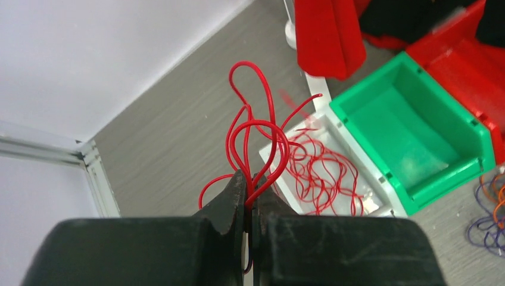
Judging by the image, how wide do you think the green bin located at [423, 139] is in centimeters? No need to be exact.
12 centimetres.

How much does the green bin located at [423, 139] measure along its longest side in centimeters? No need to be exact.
18 centimetres.

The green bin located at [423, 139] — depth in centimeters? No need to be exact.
38 centimetres.

